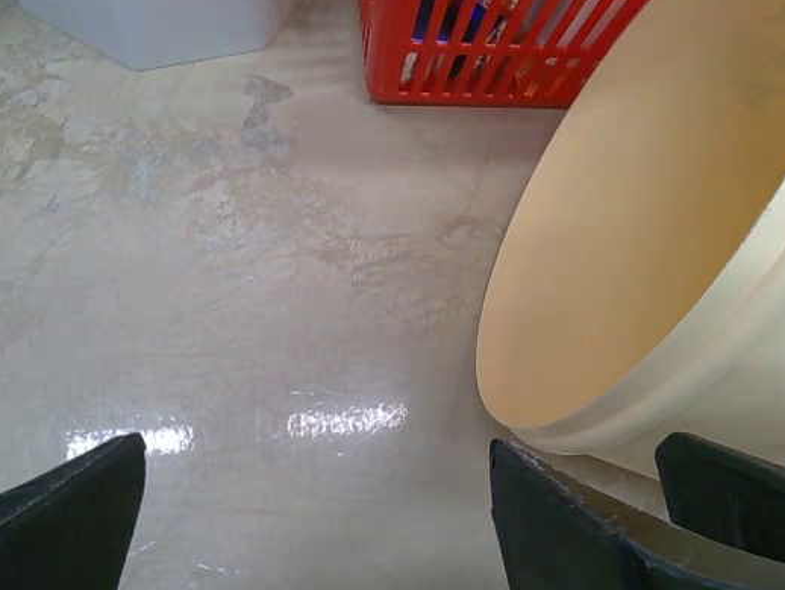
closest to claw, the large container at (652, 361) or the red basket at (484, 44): the large container
